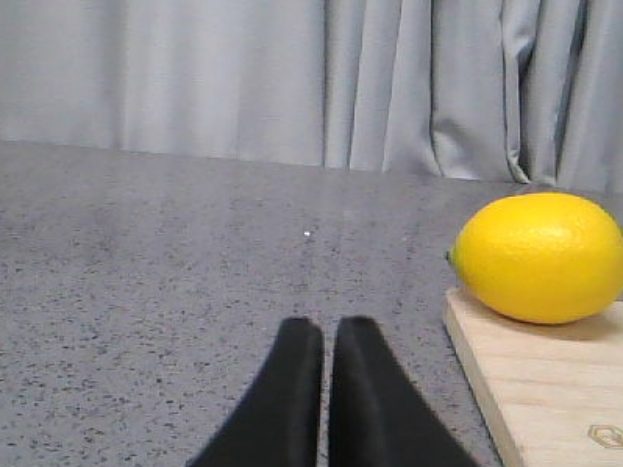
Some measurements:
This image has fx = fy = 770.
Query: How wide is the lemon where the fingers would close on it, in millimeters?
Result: The breadth of the lemon is about 75 millimeters.
